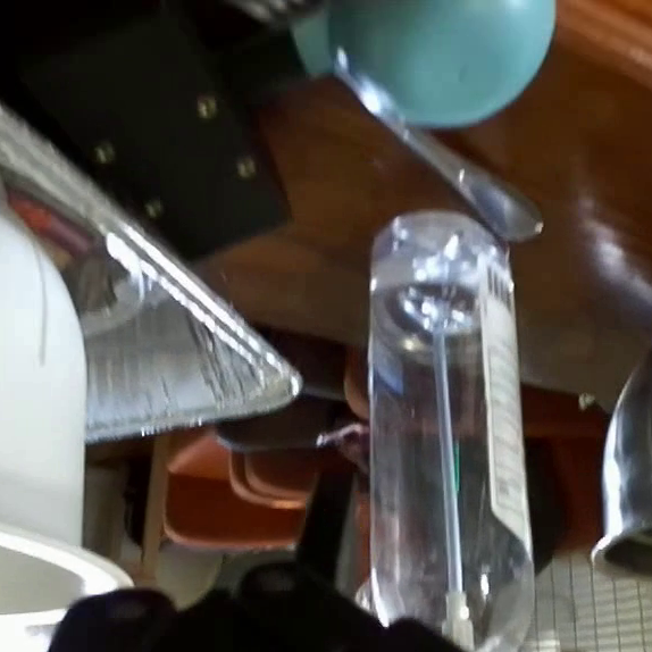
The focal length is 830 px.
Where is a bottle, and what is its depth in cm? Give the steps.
Location: (448, 432)
Edge pixels: (368, 441), (522, 439)
Apparent size = sqrt((522 - 368)**2 + (441 - 439)**2) = 154 px
True size ~ 6.6 cm
Distance from the camera = focal length * true size / apparent size = 830 * 6.6 / 154 = 35.6 cm
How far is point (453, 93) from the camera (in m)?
0.280
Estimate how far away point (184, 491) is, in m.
2.852
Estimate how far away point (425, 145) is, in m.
0.339
